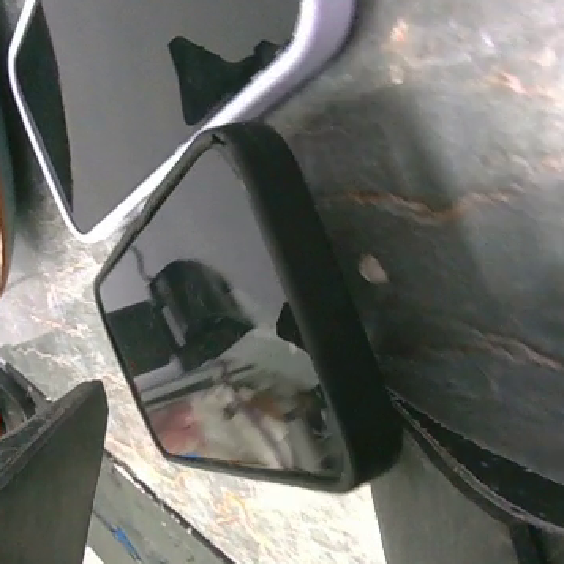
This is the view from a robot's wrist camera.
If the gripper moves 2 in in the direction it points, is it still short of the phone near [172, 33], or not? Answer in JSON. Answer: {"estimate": true}
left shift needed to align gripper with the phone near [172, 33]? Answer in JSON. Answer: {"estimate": true}
